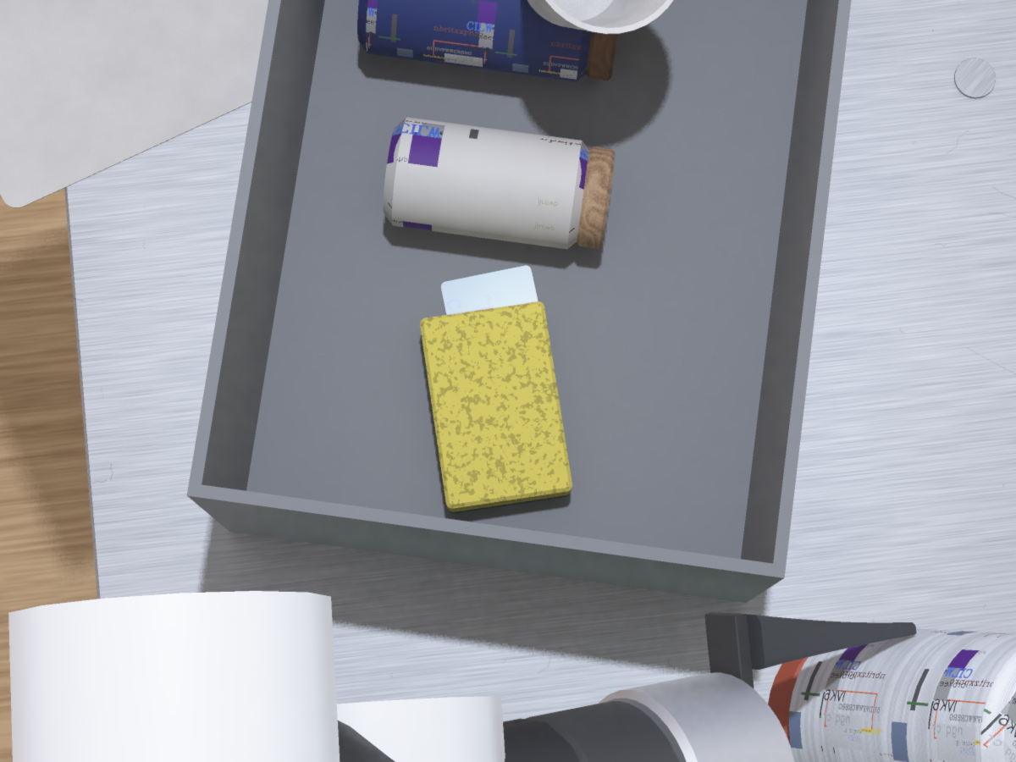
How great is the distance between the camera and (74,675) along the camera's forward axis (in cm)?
58.5

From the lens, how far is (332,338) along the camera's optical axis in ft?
4.118

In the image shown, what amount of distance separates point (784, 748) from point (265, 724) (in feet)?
0.843

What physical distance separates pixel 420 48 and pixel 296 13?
3.42 inches

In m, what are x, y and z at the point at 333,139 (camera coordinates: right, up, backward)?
(-0.104, 0.144, -1.276)

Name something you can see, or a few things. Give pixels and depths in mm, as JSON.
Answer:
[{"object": "coin", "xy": [974, 78], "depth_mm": 1286}, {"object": "sponge", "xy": [495, 407], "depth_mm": 1219}]

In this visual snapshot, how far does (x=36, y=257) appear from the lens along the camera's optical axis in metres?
2.228

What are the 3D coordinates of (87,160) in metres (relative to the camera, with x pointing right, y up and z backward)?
(-0.250, 0.131, -1.277)

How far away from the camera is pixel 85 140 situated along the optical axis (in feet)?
4.195

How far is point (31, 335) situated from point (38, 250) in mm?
90

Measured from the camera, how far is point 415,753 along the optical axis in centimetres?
69.0

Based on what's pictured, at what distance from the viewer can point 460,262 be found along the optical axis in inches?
49.74

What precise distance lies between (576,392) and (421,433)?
0.306 ft

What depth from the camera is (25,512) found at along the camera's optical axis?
218.1 centimetres

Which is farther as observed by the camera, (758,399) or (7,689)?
(7,689)

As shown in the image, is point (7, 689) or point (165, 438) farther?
point (7, 689)

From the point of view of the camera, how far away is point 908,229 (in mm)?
1272

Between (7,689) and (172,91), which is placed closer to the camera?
(172,91)
